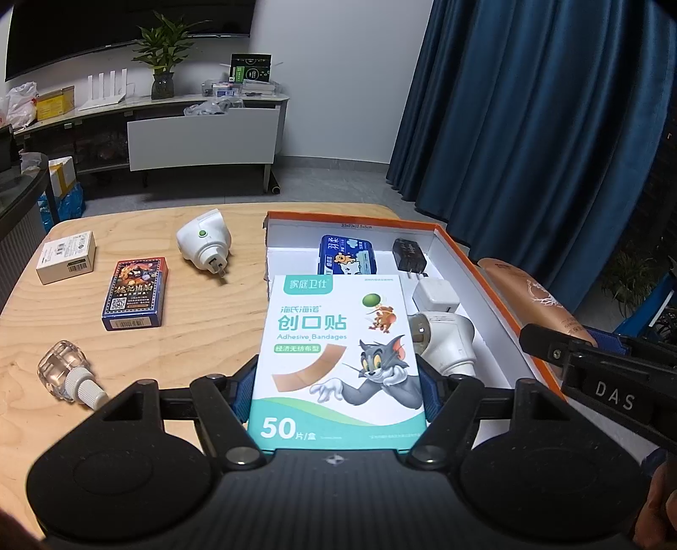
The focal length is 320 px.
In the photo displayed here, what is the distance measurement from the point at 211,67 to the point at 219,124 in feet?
1.801

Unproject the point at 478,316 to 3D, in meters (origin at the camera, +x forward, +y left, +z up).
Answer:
(0.331, -0.160, -0.031)

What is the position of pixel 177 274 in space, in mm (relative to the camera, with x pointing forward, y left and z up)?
(317, 176, 16)

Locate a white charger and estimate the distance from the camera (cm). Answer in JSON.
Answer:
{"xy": [436, 294], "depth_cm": 32.0}

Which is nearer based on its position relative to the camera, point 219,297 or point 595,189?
point 219,297

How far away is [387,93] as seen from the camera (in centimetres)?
155.0

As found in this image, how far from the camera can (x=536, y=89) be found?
802mm

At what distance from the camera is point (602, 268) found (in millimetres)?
707

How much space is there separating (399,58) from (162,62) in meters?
1.238

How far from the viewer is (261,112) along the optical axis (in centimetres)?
106.0

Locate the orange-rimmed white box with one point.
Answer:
(474, 270)

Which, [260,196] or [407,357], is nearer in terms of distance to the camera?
[407,357]

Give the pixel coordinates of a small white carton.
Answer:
(65,256)

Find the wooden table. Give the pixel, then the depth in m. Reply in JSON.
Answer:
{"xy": [203, 304], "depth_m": 0.292}

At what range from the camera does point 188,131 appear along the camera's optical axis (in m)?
1.005

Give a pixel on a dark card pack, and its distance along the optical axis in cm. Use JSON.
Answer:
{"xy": [135, 294], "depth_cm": 25.8}

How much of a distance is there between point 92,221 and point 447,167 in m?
1.439

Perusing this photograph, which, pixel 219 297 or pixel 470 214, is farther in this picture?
pixel 470 214

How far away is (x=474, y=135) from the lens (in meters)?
1.241

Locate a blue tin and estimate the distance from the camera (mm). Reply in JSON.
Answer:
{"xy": [347, 254], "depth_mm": 336}

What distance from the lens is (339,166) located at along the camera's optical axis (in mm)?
1817

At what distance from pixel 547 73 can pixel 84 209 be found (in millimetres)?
1968

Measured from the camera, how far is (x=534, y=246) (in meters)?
1.001
